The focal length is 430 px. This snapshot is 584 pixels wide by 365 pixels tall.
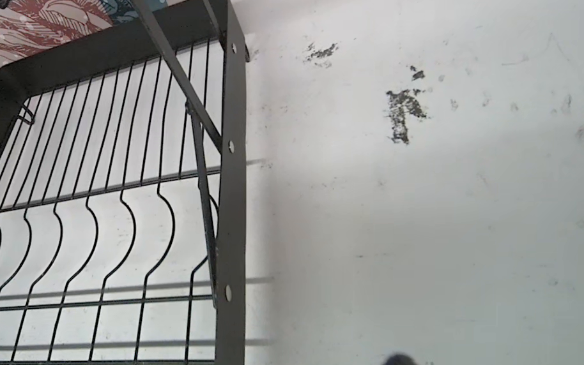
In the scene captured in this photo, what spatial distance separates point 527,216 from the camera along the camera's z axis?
0.963ft

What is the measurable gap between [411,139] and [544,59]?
0.100m

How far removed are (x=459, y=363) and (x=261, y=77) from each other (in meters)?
0.247

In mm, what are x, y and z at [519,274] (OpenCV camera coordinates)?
(113, 43, 279)

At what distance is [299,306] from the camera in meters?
0.290

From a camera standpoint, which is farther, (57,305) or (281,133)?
(281,133)

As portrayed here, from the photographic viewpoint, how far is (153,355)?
286 mm

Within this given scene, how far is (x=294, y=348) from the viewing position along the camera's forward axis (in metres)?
0.278

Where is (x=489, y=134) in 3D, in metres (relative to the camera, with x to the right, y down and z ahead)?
(0.120, -0.031, 0.323)

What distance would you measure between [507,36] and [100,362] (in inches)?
14.11

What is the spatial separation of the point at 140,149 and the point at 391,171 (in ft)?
0.672

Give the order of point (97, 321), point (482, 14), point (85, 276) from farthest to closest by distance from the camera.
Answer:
1. point (482, 14)
2. point (85, 276)
3. point (97, 321)

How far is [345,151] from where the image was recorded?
1.120ft

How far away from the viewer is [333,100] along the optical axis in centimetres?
36.8

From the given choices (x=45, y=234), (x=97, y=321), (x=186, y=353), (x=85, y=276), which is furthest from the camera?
(x=45, y=234)

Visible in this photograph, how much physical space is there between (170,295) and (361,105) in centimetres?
19.8

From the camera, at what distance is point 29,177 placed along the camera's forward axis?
38.2cm

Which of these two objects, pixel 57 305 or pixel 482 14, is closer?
pixel 57 305

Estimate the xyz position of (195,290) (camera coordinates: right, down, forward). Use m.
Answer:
(-0.070, 0.071, 0.306)

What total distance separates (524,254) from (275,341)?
14.2 centimetres

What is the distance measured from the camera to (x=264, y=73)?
1.315ft

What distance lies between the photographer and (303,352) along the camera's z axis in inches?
10.86

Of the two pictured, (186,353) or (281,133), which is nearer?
(186,353)
